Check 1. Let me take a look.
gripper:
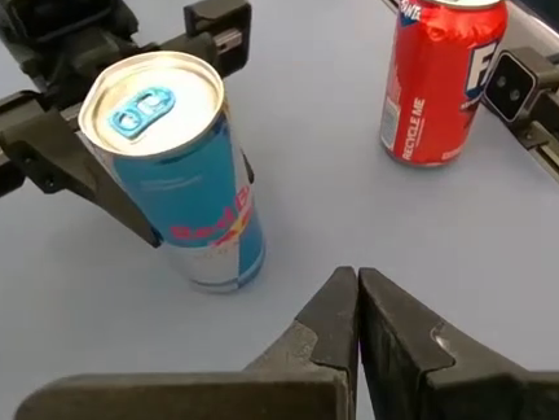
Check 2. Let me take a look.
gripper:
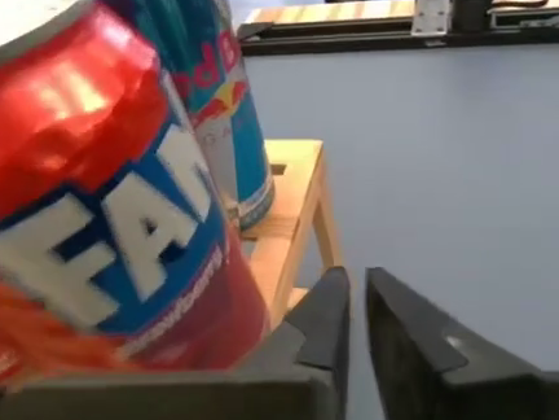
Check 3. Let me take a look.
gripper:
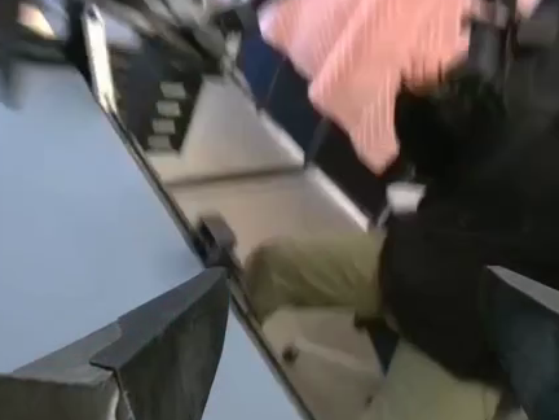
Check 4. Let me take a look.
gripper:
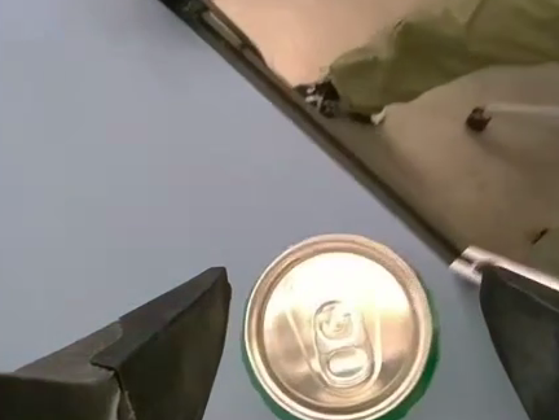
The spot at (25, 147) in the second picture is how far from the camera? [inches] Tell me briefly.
Depth: 3.0 inches.

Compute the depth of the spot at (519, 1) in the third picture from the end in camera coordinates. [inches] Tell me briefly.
22.9 inches or so.

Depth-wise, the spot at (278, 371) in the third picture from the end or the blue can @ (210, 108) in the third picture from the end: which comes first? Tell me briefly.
The spot at (278, 371) in the third picture from the end is in front.

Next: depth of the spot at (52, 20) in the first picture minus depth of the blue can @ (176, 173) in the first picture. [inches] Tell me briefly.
Roughly 1.7 inches farther from the camera.

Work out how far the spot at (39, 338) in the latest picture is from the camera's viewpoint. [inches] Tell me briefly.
I'd say 10.0 inches.

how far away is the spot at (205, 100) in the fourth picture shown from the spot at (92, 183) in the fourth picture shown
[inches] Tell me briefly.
I get 3.7 inches.

